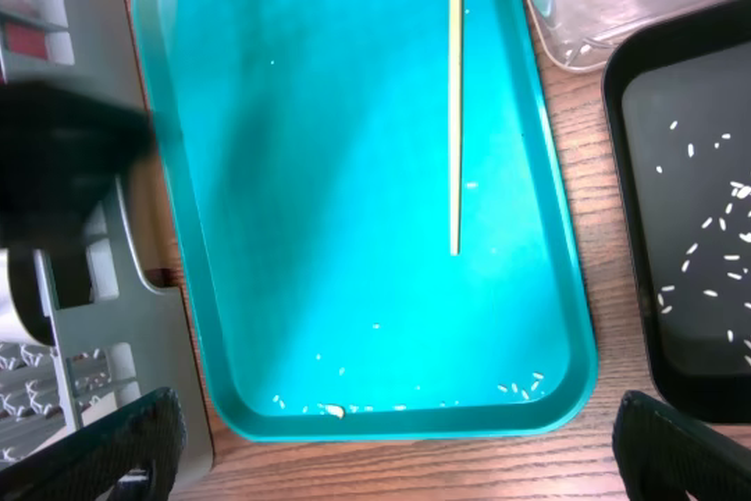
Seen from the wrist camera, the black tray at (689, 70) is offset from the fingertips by 15 cm to the right.
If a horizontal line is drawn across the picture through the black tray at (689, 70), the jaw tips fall below it.
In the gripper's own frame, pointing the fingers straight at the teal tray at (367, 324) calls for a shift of 2 cm to the left and 11 cm down.
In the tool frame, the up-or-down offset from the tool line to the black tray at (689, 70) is 6 cm up.
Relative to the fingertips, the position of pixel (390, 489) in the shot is lower.
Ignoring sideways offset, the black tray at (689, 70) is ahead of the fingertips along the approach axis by 18 cm.
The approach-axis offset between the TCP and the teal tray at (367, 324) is 20 cm.
